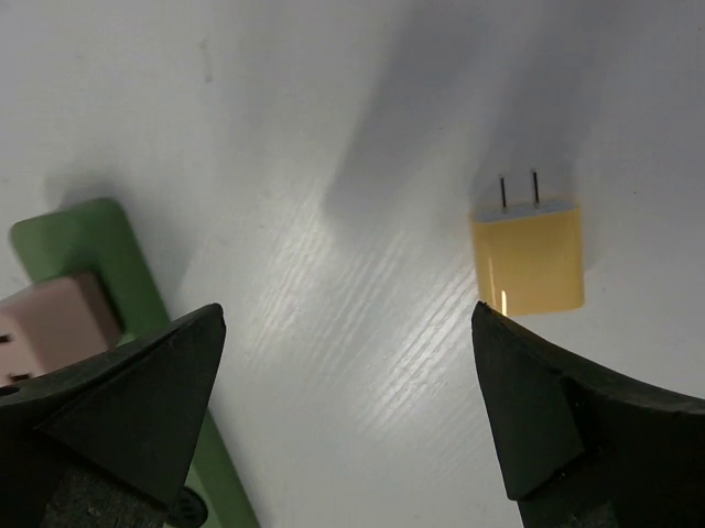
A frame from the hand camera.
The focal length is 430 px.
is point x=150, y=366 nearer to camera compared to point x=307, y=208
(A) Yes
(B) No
(A)
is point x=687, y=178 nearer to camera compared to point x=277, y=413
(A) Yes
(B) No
(A)
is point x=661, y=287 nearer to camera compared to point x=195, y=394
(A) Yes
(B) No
(B)
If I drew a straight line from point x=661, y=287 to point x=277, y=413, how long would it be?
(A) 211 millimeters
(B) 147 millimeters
(A)
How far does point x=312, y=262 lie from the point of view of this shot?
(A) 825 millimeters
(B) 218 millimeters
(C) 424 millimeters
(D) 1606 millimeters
(B)
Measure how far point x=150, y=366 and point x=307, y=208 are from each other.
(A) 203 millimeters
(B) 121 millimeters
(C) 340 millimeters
(B)
